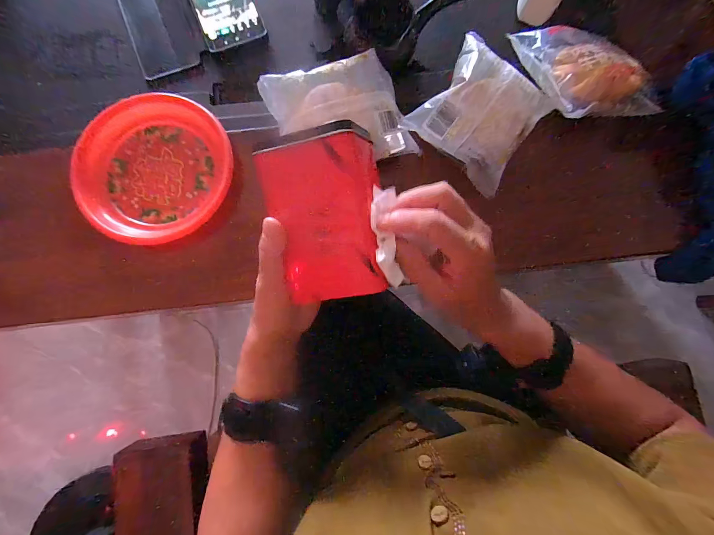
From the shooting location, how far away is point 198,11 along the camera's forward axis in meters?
0.397

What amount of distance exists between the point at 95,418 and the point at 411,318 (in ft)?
4.237

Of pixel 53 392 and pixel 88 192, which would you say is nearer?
pixel 88 192

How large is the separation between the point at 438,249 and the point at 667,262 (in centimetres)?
35.5

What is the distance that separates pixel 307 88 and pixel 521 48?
248 millimetres

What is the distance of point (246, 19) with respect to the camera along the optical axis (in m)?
0.398

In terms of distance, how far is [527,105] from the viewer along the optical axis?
13.10 inches

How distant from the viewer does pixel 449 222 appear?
0.219m

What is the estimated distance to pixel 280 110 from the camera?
0.344 m

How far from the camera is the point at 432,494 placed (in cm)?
24.2

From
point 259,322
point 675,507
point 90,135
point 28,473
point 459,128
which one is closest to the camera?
point 675,507

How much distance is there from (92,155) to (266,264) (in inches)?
10.53

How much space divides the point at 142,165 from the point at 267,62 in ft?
0.672

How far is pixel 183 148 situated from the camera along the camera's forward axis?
0.365 m

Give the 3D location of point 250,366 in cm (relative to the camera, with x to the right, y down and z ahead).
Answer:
(-9.8, 9.2, 29.1)

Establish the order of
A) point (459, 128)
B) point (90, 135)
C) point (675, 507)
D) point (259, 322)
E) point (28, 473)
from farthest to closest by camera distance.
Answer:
point (28, 473)
point (90, 135)
point (459, 128)
point (259, 322)
point (675, 507)

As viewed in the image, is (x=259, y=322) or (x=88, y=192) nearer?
(x=259, y=322)

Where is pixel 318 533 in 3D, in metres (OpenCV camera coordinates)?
(-0.029, 0.206, 0.242)

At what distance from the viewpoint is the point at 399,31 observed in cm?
38.0

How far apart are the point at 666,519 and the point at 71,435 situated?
147.0 centimetres

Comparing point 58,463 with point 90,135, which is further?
point 58,463

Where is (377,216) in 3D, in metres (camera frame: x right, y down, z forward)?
(0.016, -0.038, 0.235)

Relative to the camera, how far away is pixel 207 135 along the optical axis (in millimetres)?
360
